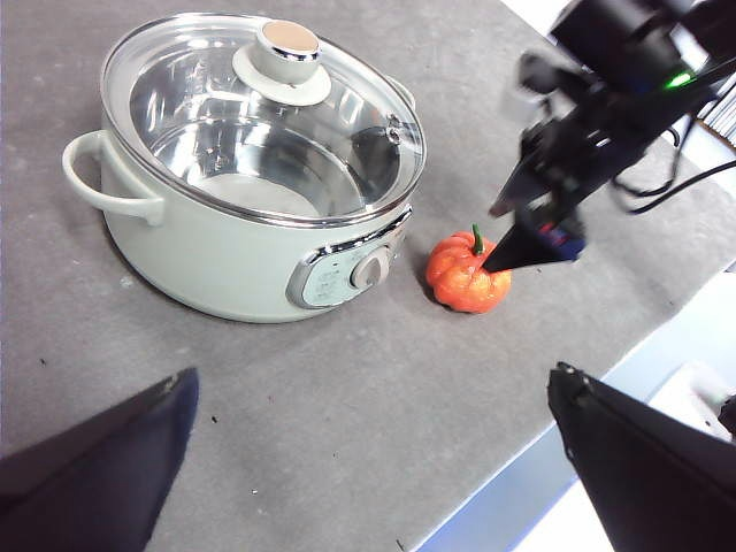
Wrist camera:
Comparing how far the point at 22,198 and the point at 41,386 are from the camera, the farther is the point at 22,198.
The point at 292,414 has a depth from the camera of 15.7 inches.
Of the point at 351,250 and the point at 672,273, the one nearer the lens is the point at 351,250.
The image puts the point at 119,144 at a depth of 13.2 inches.
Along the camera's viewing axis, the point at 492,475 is 16.5 inches out.
